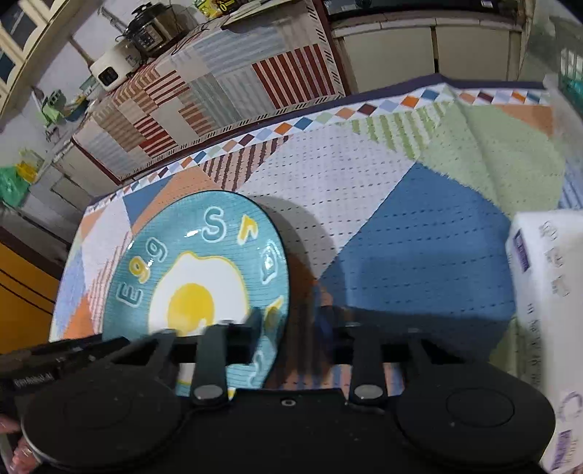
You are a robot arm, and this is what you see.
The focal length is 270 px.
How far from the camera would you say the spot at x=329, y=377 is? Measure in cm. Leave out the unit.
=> 15.5
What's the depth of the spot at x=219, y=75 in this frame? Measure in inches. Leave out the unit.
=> 33.4
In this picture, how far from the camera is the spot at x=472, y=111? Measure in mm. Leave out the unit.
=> 187
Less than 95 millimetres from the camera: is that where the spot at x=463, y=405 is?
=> Yes
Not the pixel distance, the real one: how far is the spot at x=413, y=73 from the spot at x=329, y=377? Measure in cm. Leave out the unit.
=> 106.8
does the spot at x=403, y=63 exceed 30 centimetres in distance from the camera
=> Yes
